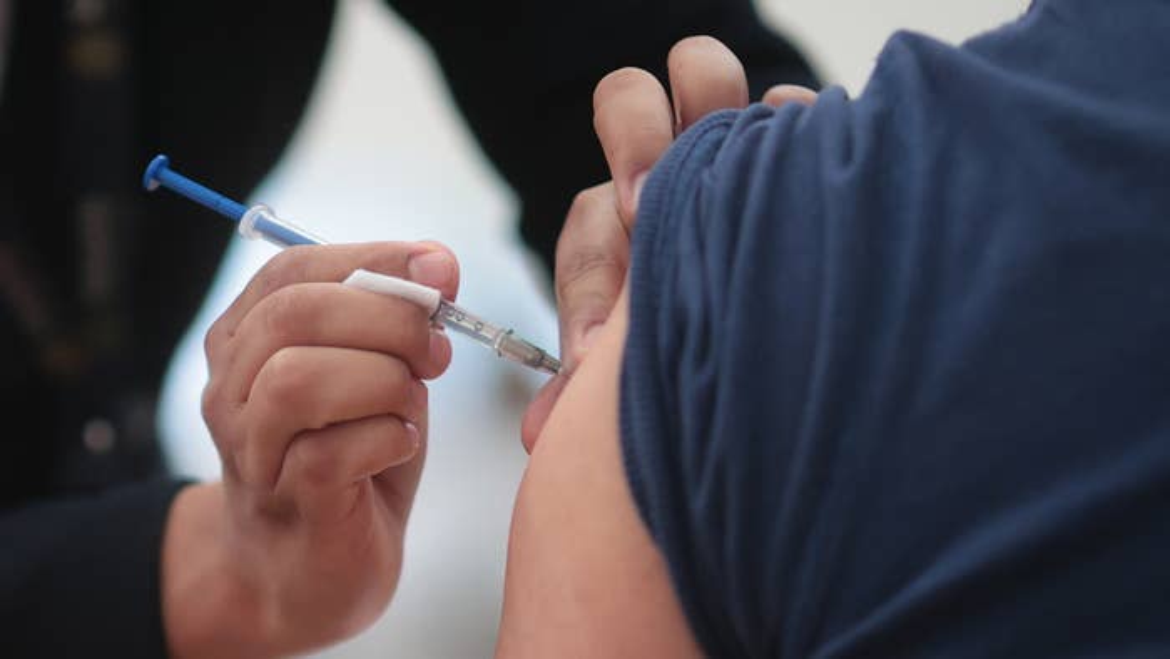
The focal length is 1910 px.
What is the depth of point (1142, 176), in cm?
31.3
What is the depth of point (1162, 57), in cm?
32.2
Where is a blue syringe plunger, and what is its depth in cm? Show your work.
Location: (189, 188)
Edge pixels: (146, 169), (243, 214)
Span in pixels = √((243 - 146)² + (214 - 169)²) = 107 px
True span ≈ 2.4 cm
Depth = focal length × true span / span in pixels = 1910 × 2.4 / 107 = 42.8 cm
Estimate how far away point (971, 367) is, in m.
0.31
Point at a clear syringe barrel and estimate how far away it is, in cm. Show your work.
Location: (495, 338)
Edge pixels: (437, 310), (559, 370)
Span in pixels = √((559 - 437)² + (370 - 310)²) = 136 px
True span ≈ 2.8 cm
Depth = focal length × true span / span in pixels = 1910 × 2.8 / 136 = 39.3 cm
